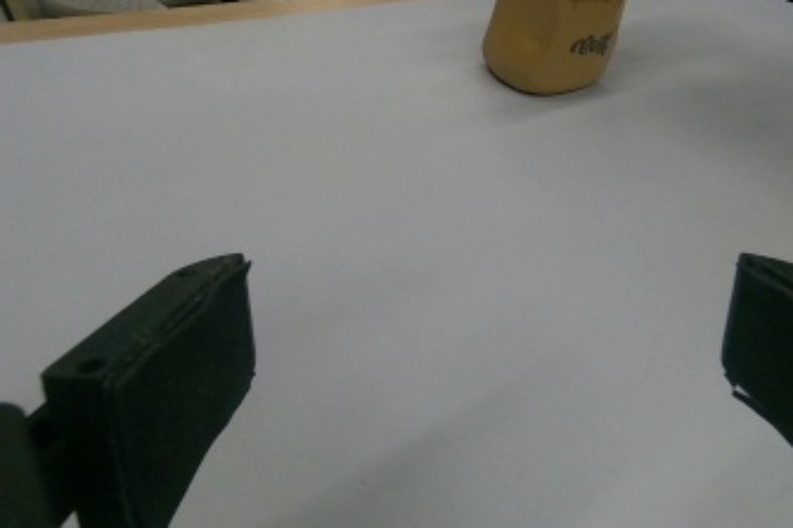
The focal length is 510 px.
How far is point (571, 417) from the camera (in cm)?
15.8
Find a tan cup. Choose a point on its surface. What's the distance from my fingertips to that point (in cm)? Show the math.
Where the fingertips would meet: pixel (478, 273), depth ≈ 11.2 cm
Tan cup: pixel (557, 8), depth ≈ 28.8 cm
Forward = object depth − fingertip depth = 28.8 − 11.2 = 17.6 cm
Right of the fingertips ≈ 6.2 cm
Down from the fingertips ≈ -13.9 cm
Distance = √(forward² + right² + down²) = √(17.6² + 6.2² + (-13.9)²) = 23.3 cm
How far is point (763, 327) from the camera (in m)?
0.082
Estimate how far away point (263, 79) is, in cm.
30.4
